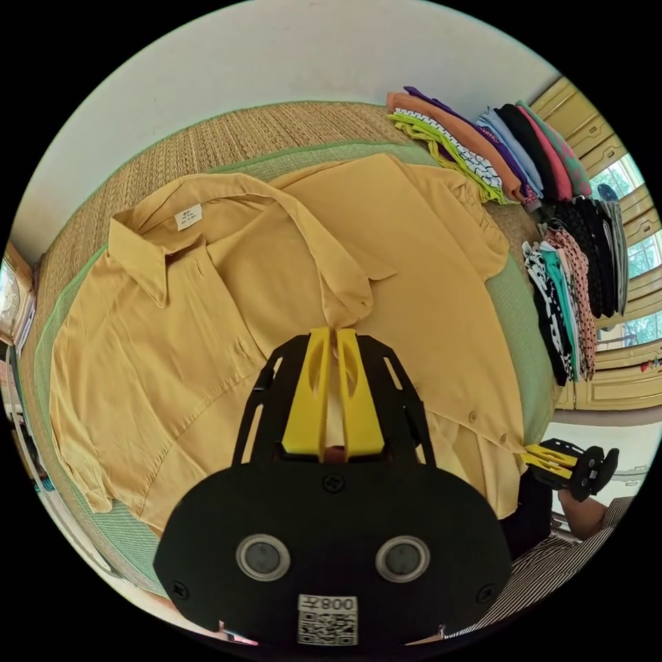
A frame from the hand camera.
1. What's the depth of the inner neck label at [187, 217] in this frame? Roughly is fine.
15 cm.
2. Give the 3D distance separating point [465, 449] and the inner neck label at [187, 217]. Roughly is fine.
43 cm.
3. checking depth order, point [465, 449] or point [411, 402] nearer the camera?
Point [411, 402].
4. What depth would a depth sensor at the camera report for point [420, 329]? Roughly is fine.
20 cm.
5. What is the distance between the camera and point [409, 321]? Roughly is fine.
19 cm.
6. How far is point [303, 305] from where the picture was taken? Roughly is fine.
18 cm.
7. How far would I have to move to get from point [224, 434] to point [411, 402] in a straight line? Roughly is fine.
16 cm.
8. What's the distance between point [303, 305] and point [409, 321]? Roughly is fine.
11 cm.
